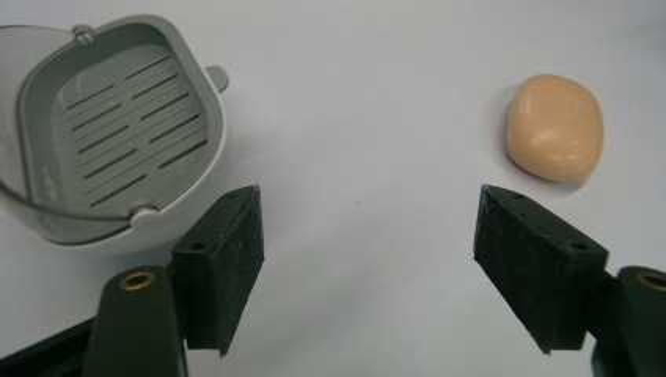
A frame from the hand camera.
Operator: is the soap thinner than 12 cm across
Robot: Yep.
